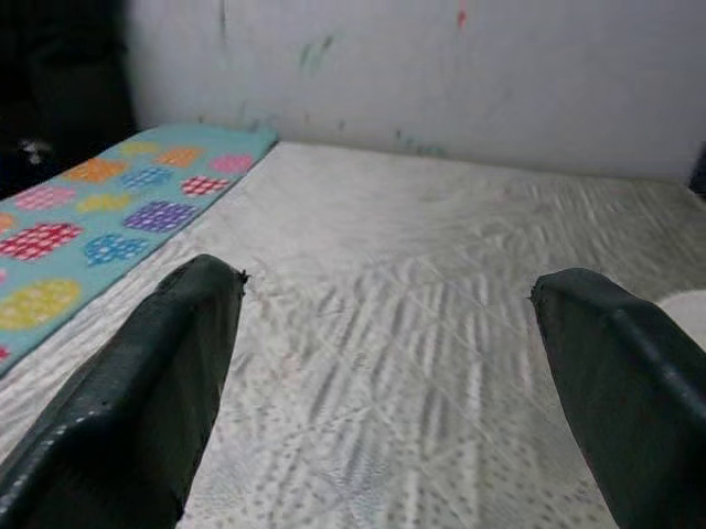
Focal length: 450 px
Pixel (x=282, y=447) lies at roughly 21.2 in from the camera.
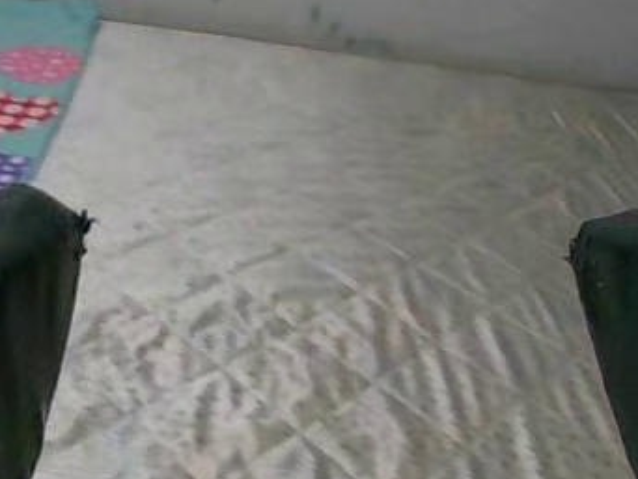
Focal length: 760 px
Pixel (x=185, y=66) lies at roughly 46.9 in from the camera.
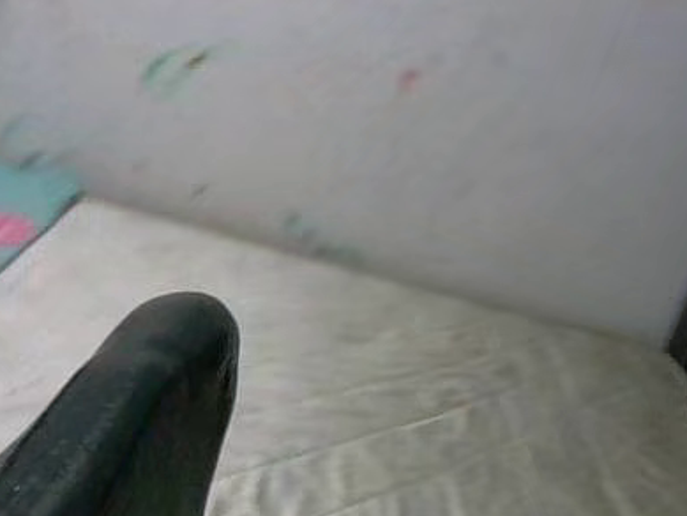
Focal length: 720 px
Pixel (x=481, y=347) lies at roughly 48.7 in from the camera.
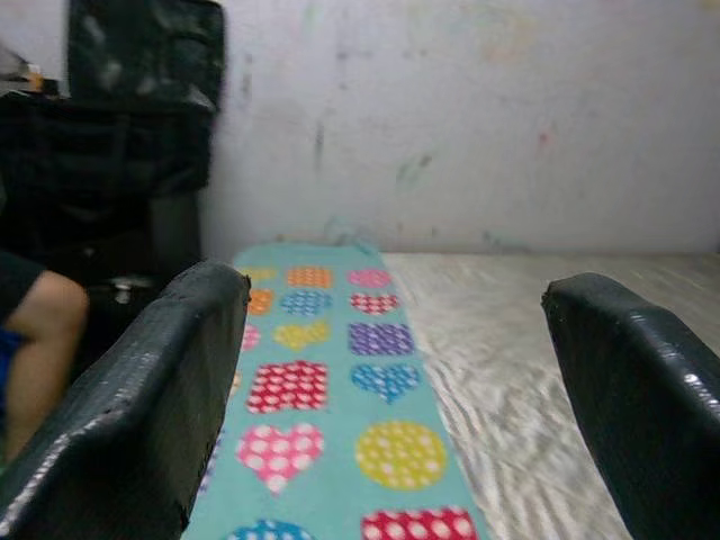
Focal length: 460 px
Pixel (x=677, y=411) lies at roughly 2.4 in from the camera.
